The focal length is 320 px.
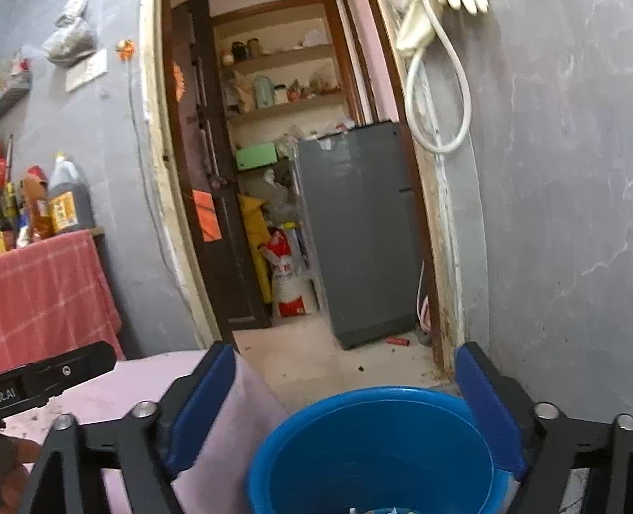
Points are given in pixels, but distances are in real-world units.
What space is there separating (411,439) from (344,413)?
0.105 m

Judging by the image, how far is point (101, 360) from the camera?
0.144 meters

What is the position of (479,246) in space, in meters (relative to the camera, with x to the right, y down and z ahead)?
(0.455, -0.029, 0.808)

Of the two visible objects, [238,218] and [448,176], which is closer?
[448,176]

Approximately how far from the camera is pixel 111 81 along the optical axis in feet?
2.240

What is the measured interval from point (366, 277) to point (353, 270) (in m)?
0.061

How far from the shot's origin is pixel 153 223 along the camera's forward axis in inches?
30.81

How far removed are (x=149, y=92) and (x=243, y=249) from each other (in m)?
1.005

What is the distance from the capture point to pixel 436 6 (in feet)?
1.756

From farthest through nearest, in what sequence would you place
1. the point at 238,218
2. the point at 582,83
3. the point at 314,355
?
the point at 238,218 > the point at 314,355 > the point at 582,83

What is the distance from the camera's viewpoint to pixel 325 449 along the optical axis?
0.376m

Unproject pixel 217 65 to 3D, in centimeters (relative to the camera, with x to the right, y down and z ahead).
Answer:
(-57.5, -106.3, 147.9)

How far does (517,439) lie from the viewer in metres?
0.058

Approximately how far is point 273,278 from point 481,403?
1711 mm

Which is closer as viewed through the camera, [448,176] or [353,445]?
[353,445]

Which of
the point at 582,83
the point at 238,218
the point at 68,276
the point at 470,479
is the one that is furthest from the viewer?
the point at 238,218

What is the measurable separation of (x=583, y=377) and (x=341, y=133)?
106.3cm

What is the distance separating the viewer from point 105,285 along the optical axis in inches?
28.90

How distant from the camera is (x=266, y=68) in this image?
6.247 ft

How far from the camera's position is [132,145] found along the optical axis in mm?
733

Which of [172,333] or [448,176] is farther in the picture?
[172,333]

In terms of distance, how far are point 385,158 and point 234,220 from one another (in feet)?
2.737

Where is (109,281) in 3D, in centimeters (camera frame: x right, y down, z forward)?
(-62.1, 7.2, 80.0)
